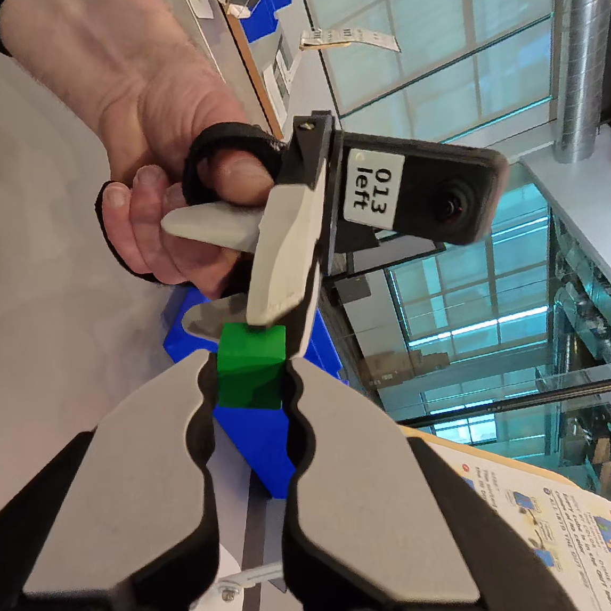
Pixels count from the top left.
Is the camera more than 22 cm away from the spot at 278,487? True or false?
True
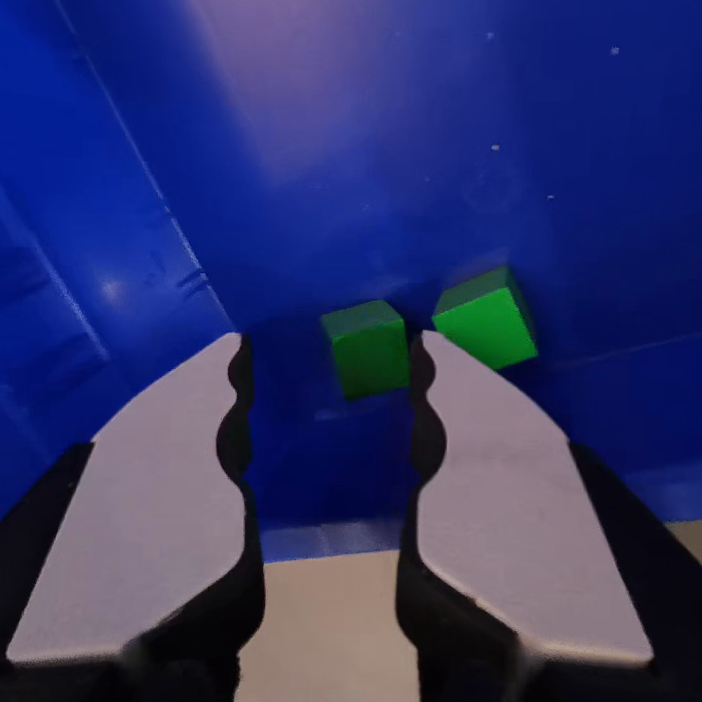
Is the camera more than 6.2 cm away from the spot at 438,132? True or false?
True
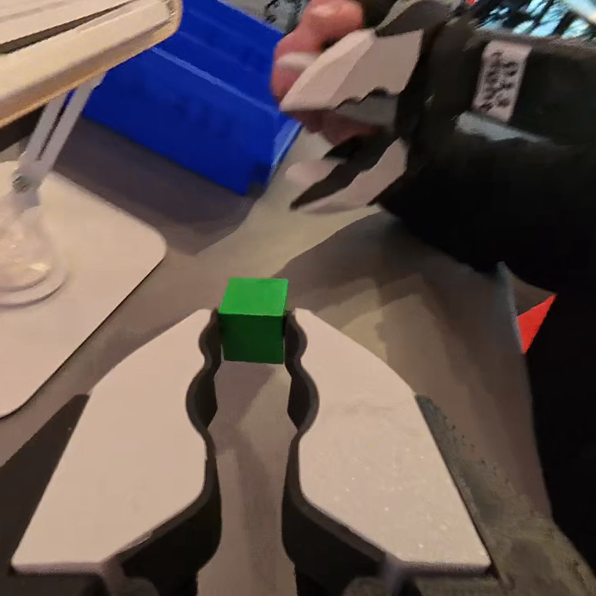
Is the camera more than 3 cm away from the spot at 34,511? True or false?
True
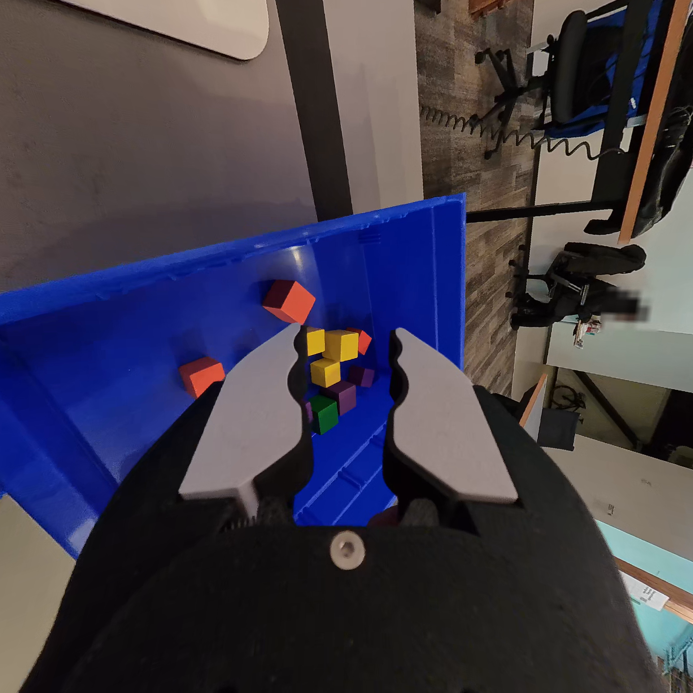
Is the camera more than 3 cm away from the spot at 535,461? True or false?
True
